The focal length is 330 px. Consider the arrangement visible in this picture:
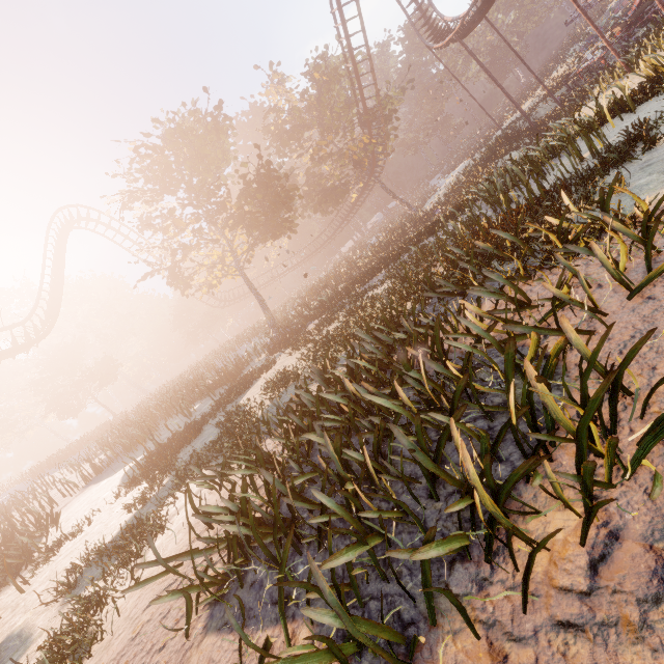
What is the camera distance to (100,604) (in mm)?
5219

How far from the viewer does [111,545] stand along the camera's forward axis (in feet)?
24.2

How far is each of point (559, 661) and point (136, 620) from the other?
5126 millimetres

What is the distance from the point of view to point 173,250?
18859mm

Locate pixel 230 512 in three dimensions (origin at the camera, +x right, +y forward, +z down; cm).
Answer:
(-124, 405, 220)

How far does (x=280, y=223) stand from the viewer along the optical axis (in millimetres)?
23125

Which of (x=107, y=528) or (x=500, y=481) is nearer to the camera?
(x=500, y=481)

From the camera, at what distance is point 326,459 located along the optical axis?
165 inches

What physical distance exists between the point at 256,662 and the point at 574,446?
2879mm

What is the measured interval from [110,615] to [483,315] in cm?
686

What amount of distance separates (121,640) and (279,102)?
140 ft

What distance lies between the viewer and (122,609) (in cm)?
485

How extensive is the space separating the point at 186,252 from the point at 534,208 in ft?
73.8

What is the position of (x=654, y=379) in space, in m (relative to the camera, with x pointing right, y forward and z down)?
(2.23, 2.30, 0.33)

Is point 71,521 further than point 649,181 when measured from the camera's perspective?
Yes

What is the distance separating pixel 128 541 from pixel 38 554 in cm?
722

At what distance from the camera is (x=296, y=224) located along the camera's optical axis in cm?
2594

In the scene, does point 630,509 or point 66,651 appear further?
point 66,651

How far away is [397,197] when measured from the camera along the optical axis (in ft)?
124

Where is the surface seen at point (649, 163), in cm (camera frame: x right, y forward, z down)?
(566, 591, -300)

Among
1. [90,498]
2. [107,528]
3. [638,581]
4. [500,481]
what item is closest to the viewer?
[638,581]

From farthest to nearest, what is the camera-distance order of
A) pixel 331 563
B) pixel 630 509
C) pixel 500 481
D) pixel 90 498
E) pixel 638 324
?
pixel 90 498, pixel 638 324, pixel 500 481, pixel 331 563, pixel 630 509

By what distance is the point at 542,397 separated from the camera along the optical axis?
205 cm
